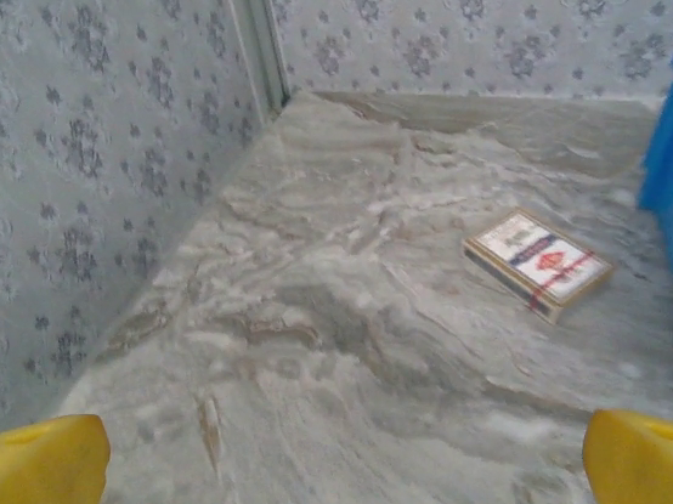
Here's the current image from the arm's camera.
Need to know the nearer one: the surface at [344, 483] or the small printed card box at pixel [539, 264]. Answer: That would be the surface at [344, 483].
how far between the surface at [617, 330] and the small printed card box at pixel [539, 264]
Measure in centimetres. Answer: That's roughly 6.5 cm.
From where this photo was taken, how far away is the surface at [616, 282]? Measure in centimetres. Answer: 33.6 cm or so.
